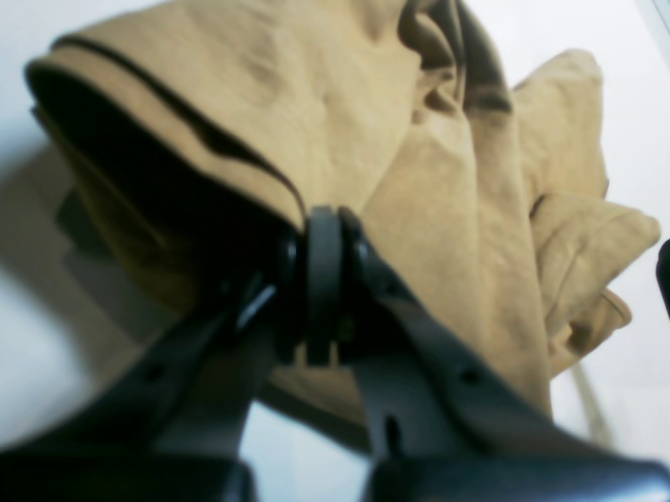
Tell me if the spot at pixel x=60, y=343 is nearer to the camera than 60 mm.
no
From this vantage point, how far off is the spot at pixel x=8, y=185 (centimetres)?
I'd estimate 11.3 cm.
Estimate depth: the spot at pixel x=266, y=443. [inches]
5.8 in or so.
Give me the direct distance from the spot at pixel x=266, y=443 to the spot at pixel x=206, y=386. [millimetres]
Close to 96 mm.
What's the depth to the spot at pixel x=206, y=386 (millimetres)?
The depth is 66 mm.
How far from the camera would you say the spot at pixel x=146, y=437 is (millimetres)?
It's 48 mm away.
